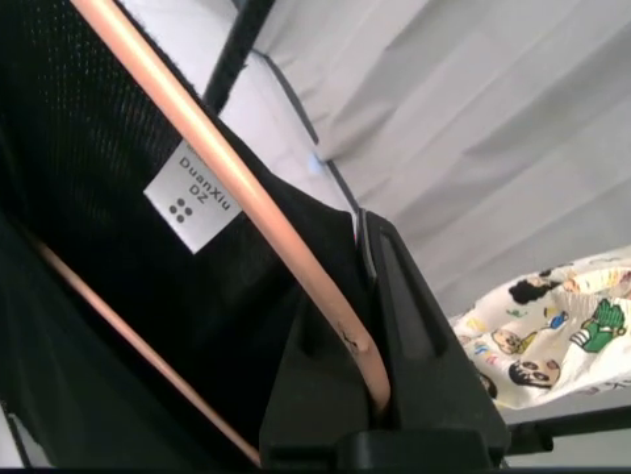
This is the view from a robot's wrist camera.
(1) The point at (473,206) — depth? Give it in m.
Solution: 1.305
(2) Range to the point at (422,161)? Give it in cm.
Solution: 140.2
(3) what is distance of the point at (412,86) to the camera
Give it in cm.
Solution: 136.8
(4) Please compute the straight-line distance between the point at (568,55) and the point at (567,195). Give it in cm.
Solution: 34.4
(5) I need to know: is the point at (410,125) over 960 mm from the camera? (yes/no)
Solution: yes
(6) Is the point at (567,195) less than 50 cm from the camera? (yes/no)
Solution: no
